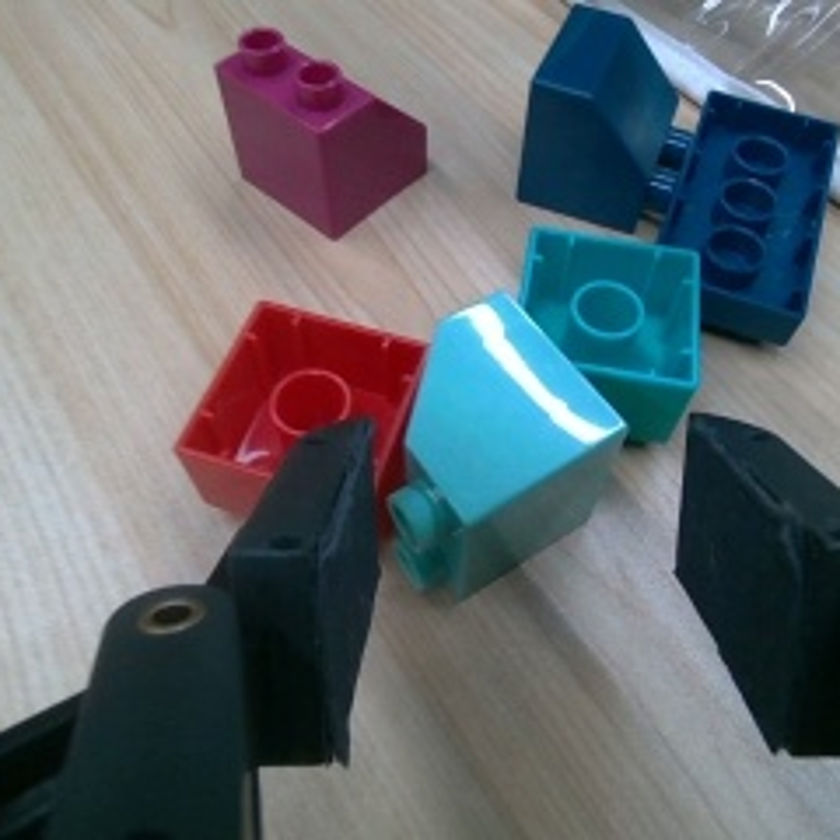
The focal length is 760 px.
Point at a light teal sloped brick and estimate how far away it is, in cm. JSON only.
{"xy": [498, 442], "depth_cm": 10.8}
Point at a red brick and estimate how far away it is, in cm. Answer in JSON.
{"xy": [292, 400], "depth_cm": 12.5}
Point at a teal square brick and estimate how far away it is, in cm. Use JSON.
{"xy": [610, 323], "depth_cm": 14.0}
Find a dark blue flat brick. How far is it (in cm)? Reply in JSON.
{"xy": [750, 211], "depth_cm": 16.8}
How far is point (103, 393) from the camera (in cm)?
14.6
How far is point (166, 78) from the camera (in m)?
0.197
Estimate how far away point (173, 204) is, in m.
0.173
